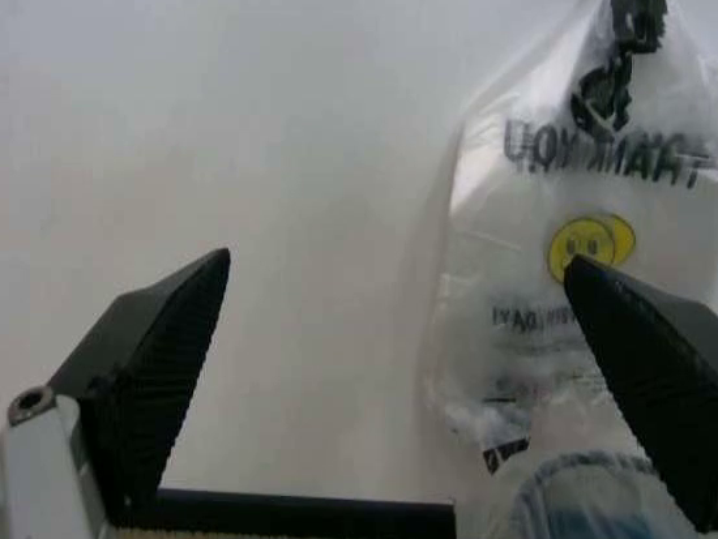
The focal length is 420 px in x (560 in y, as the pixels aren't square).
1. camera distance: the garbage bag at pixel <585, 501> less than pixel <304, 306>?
Yes
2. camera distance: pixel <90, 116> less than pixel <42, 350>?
Yes
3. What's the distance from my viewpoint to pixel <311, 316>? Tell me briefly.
Somewhere near 509mm.
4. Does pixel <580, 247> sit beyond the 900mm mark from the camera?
No
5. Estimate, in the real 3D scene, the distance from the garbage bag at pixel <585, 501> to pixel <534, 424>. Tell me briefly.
Close to 139mm.
